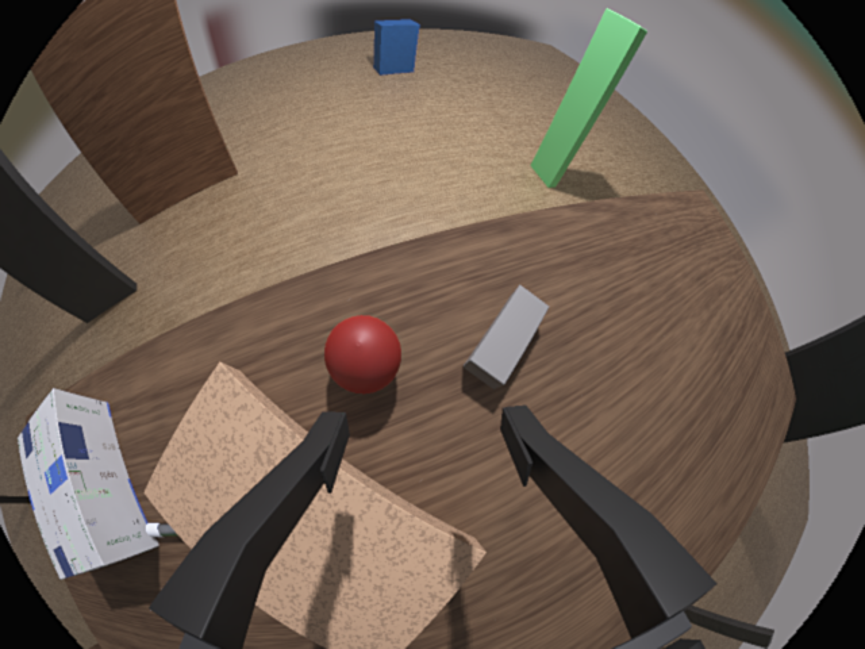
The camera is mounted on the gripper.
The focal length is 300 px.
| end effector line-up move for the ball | 3.8 centimetres to the left, then 0.6 centimetres up |
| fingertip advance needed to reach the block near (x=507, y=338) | 11.1 centimetres |
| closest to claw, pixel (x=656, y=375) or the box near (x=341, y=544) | The box near (x=341, y=544) |
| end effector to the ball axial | 6.6 centimetres |
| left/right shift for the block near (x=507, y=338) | 6.8 centimetres to the right |
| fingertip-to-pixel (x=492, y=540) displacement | 5.5 centimetres to the right, then 15.2 centimetres down, then 3.3 centimetres forward |
